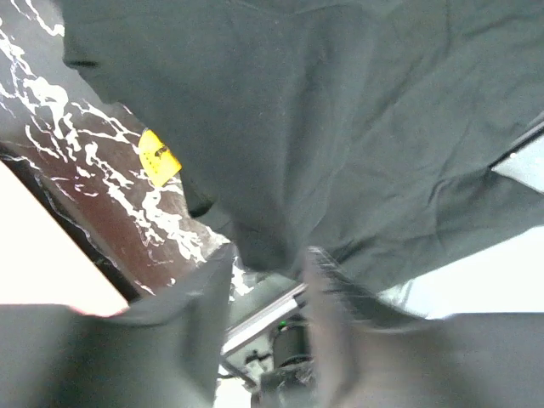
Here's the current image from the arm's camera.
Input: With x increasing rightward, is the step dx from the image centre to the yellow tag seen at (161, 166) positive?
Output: no
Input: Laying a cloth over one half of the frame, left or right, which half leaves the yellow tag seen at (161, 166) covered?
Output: left
